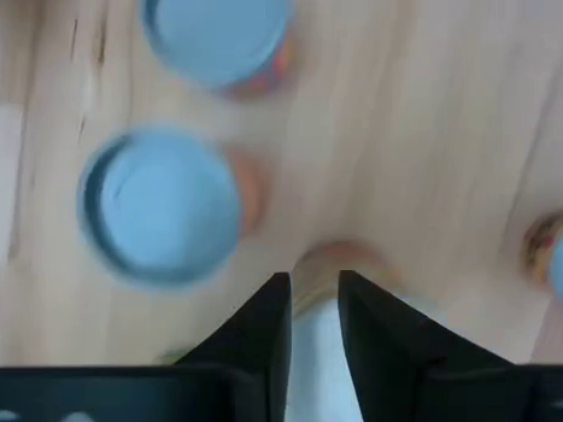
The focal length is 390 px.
how much to nudge the hand left or right for the blue-topped can at (221, 40)
Answer in centimeters.
left 3.6
How much do I need to move up or down, in my own frame, to center the gripper on the blue-topped can at (221, 40)? Answer in centimeters.
up 7.2
With 5.3 cm more along my pointing direction, would I still be short of the blue-topped can at (221, 40)?
Yes.
